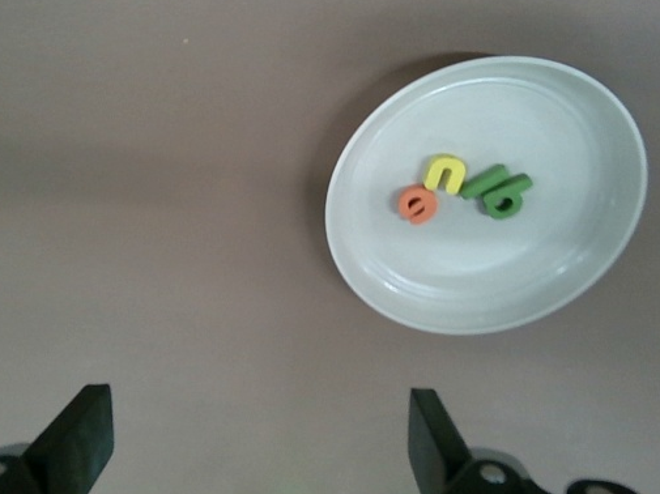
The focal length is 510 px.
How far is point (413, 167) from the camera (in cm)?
32.7
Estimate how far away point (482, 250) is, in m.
0.357
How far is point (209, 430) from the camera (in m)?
0.462
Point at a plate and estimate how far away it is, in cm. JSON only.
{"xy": [465, 272], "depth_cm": 36.7}
